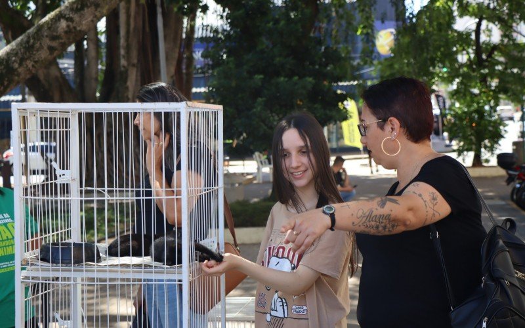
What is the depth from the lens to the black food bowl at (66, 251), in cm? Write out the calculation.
Edge pixels: (39, 253), (100, 253)
Physical size across the line of sight ≈ 25.2 cm
Size in the image = 100 - 39 = 61 px
Focal length ≈ 680 px
Depth = focal length * physical size / size in the image = 680 * 25.2 / 61 = 280.9 cm
